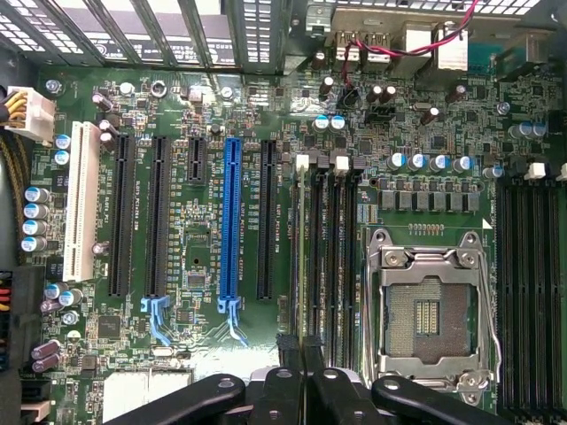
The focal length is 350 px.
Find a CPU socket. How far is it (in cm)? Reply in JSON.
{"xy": [423, 310], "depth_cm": 20.4}
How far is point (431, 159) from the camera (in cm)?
21.0
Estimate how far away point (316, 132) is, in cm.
20.9
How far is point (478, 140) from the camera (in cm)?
21.5
